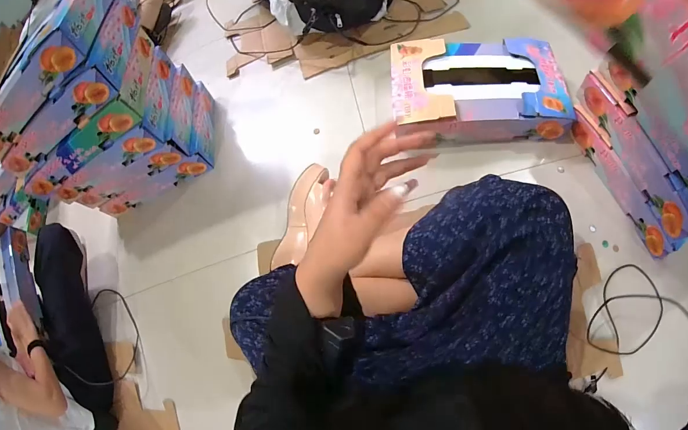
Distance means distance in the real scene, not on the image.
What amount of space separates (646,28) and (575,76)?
29.47 inches

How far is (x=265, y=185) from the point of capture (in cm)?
86.4

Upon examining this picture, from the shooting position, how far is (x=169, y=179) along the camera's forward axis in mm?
890

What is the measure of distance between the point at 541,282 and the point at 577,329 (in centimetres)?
25.3

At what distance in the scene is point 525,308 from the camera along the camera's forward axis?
447 mm

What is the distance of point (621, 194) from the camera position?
61.0 cm

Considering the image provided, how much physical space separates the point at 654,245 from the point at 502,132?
44.0 cm

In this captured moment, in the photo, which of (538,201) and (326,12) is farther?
(326,12)

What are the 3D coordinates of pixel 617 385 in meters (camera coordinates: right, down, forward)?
(0.537, 0.355, 0.503)

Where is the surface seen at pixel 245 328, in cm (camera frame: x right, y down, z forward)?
(-16.8, 17.6, 54.5)

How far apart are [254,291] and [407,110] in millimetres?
458

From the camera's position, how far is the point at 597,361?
0.542 metres

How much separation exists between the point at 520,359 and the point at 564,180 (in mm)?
457

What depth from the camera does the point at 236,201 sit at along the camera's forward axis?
2.799ft

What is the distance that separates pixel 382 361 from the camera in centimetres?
53.6

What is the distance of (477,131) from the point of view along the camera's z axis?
2.393 ft

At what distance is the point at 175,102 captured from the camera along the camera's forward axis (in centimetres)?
77.2

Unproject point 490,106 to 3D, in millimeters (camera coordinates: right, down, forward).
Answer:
(293, -232, 671)

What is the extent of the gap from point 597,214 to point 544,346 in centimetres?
40.2
